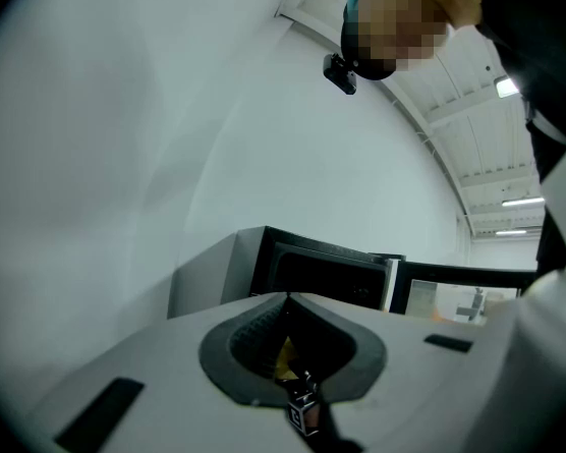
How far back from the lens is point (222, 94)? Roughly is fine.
approximately 0.49 m
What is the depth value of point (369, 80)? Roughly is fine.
approximately 1.04 m
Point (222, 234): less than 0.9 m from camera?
yes
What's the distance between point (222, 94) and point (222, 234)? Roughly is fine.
approximately 0.59 m
